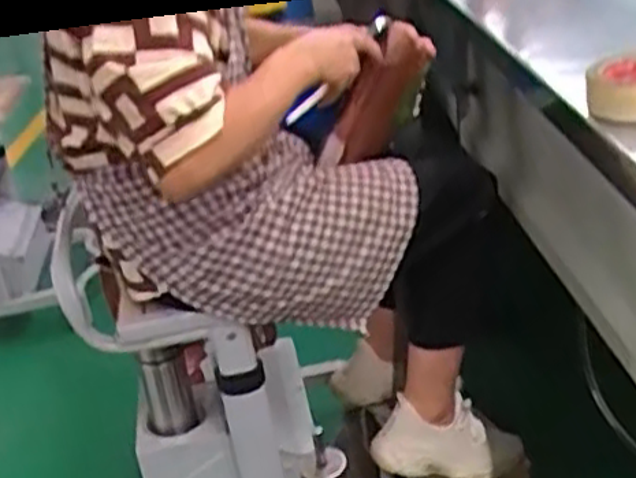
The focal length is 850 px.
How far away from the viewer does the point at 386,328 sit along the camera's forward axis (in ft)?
4.25

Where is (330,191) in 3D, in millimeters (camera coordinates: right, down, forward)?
(15, -59, 1045)

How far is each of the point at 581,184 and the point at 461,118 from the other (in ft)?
2.28

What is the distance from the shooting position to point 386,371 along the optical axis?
1.37 m

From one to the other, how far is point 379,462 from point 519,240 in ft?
1.27

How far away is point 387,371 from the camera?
1.37m

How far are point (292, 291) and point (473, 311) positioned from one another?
36.7 cm

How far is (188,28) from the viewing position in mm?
794

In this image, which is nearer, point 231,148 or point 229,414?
point 231,148

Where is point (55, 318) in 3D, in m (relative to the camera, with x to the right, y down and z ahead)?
(-0.548, 0.166, 1.782)

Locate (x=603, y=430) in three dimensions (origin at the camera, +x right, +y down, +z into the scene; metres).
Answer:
(0.436, 0.292, 1.278)

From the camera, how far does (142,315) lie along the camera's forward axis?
1059 mm

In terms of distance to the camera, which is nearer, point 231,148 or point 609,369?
point 231,148

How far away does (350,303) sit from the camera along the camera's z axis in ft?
3.51

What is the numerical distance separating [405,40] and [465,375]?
52.8cm

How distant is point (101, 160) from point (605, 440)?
33.44 inches

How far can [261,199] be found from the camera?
100.3 cm

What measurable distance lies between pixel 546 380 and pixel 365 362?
28.5 centimetres

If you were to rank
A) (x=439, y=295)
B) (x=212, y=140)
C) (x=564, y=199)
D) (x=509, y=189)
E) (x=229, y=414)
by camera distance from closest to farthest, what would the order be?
(x=212, y=140) < (x=229, y=414) < (x=439, y=295) < (x=564, y=199) < (x=509, y=189)

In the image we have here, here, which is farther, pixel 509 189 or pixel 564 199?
pixel 509 189

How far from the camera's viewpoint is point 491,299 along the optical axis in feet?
4.14

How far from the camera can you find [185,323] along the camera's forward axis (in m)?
1.05

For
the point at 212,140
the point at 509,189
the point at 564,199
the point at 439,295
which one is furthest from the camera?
the point at 509,189
